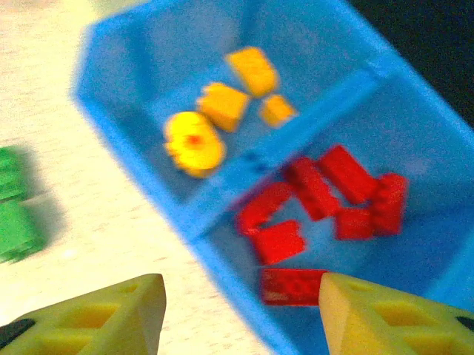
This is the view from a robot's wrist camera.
(1) With respect to the picture, does the green brick at x=20, y=240 head down or up to reach the yellow lego at x=249, y=62?
Solution: up
(2) quick one: does the green brick at x=20, y=240 move right or left to get to the small red lego at x=285, y=286?
Solution: right
(3) Taking the green brick at x=20, y=240 as the fixed target, in which direction, right or left, must the yellow lego at x=249, y=62 travel within the frame?
Solution: left
(4) Would the fingertips end up beyond the green brick at x=20, y=240 if the gripper moved forward exactly 10 inches? (yes/no)
Solution: Yes.
(5) If the green brick at x=20, y=240 were pushed to the yellow lego at x=249, y=62, would it move closer to the viewer or farther from the viewer?
Solution: farther
